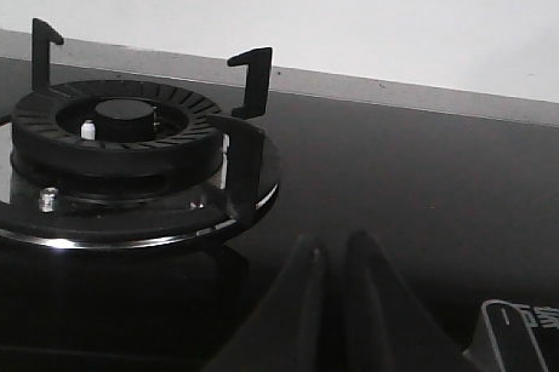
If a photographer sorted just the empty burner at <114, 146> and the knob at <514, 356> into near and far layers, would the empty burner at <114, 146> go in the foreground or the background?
the background

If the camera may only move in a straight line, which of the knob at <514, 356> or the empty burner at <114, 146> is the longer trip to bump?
the empty burner

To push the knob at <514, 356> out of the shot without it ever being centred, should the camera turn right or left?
left

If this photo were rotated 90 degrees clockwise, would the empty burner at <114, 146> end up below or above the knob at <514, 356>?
above

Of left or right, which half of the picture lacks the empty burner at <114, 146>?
right

